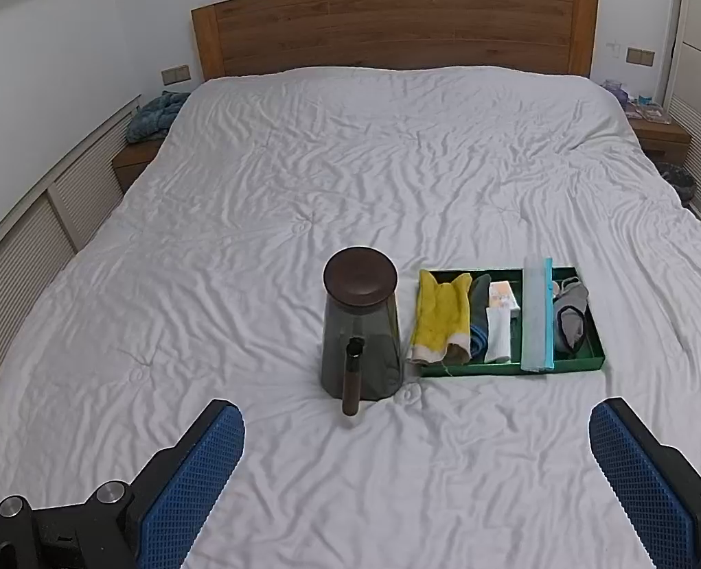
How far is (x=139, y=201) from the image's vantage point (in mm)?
1162

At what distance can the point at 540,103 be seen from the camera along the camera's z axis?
1.24m

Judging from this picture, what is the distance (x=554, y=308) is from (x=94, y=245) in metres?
1.13

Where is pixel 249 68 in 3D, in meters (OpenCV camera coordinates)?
(-0.507, -1.006, 1.777)

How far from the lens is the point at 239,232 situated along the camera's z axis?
0.97 metres

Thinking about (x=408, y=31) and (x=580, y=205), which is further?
(x=408, y=31)

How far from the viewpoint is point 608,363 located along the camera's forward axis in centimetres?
57.8

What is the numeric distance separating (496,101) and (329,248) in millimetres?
856

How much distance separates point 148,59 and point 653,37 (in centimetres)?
255.3

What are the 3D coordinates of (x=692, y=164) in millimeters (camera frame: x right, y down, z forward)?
(1567, -571, 1440)

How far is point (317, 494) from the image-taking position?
51.7 centimetres

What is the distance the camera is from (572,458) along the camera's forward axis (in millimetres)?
490

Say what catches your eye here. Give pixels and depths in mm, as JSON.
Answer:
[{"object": "wooden headboard", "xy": [396, 21], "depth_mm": 1563}, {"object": "green tray", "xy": [594, 354], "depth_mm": 594}, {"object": "yellow cloth", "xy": [442, 316], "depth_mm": 660}, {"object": "dark grey jug", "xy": [360, 337], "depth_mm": 525}, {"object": "white bed", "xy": [410, 155], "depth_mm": 1149}, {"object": "light blue divider strip", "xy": [539, 316], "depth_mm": 646}]

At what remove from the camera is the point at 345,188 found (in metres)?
1.05

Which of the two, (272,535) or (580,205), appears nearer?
(272,535)

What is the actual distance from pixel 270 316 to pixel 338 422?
255mm

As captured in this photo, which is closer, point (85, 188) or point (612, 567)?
point (612, 567)

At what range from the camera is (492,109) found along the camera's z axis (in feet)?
4.14
